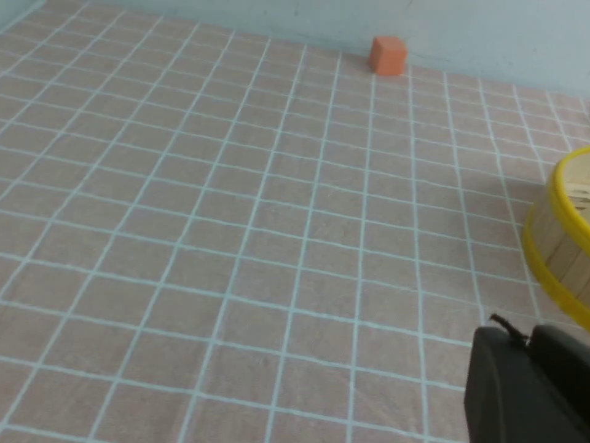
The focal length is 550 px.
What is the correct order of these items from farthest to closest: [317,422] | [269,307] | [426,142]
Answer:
[426,142]
[269,307]
[317,422]

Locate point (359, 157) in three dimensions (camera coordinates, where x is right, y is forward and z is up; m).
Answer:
(0.067, 0.574, 0.066)

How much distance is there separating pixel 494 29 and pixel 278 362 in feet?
1.861

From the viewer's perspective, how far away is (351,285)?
1.408ft

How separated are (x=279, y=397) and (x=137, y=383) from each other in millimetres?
86

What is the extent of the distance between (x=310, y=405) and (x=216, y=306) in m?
0.098

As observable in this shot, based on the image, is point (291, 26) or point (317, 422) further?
point (291, 26)

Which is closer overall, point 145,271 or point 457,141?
point 145,271

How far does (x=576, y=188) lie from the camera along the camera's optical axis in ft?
1.765

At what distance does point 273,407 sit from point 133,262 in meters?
0.153

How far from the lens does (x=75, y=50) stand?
65.1cm

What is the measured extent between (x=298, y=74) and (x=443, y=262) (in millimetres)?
341

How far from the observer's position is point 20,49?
2.072 ft

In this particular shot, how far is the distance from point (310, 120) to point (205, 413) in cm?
37.2

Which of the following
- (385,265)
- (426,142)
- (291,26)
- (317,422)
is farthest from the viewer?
(291,26)

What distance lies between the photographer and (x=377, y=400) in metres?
0.354

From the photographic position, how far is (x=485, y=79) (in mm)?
775

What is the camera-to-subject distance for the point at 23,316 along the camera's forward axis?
35.9cm

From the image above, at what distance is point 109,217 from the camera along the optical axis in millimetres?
444

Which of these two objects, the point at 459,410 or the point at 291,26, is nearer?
the point at 459,410

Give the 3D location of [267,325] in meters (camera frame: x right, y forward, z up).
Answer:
(-0.019, 0.386, -0.072)

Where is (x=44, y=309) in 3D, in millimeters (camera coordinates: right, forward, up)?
(-163, 366, -58)

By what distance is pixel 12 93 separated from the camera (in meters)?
0.559
